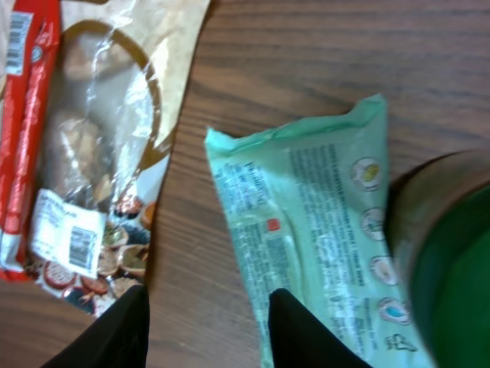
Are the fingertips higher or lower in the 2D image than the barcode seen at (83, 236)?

lower

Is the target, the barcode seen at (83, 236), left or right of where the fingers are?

left

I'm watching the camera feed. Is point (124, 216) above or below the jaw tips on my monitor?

above

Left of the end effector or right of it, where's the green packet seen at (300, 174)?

right

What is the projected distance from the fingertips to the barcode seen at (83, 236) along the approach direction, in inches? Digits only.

3

